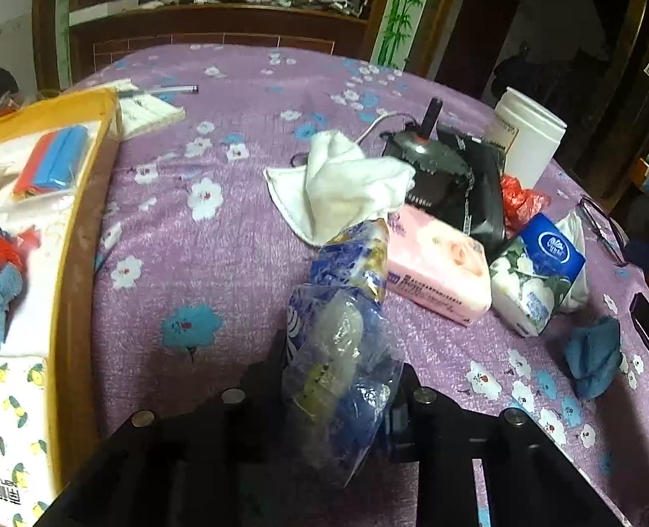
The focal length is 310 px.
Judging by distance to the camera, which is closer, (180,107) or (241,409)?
(241,409)

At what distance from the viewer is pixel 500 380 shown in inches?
5.62

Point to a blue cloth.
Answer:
(591,356)

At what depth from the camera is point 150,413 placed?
0.221 ft

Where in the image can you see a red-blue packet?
(53, 162)

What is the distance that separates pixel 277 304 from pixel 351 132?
22.4 cm

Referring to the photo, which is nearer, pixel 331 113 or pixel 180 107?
pixel 180 107

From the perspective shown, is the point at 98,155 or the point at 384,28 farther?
the point at 384,28

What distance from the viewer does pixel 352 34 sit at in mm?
891

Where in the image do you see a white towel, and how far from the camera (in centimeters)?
[343, 187], 15.9 centimeters

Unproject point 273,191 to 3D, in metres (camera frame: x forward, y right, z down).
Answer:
(0.202, -0.035, -0.049)

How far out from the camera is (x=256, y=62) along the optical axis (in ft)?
1.355

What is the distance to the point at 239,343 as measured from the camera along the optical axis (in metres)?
0.131

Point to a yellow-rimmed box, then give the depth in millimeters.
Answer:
(76, 231), 101 millimeters

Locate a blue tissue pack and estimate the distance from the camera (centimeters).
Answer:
[536, 271], 15.7 centimeters

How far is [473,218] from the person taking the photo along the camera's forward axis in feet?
0.644

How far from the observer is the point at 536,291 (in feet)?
0.503

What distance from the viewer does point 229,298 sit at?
145 millimetres

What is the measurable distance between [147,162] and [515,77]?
3395mm

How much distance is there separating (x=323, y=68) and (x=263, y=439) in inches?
20.70

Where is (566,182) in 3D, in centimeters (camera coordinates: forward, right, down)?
(38.7, 41.3, -13.7)

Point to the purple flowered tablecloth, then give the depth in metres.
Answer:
[243,242], 0.170 metres

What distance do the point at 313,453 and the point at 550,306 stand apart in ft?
0.531
